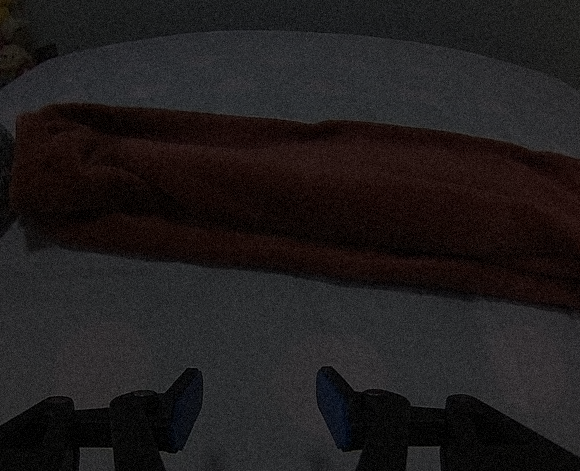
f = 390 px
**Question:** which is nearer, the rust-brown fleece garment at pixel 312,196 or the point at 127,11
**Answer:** The rust-brown fleece garment at pixel 312,196.

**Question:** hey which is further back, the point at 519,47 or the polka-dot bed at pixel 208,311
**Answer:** The more distant is the point at 519,47.

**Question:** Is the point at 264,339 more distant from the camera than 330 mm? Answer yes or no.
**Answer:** No.

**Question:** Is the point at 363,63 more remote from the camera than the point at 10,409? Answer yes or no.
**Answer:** Yes.

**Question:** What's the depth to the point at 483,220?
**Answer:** Its depth is about 246 mm.

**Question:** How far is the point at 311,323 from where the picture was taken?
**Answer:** Around 239 mm.

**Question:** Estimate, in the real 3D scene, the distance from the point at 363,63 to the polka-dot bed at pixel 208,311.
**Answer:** Somewhere around 664 mm.

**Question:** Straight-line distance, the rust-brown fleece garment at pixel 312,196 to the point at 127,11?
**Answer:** Approximately 1832 mm.

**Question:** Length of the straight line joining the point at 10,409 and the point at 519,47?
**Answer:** roughly 2284 mm

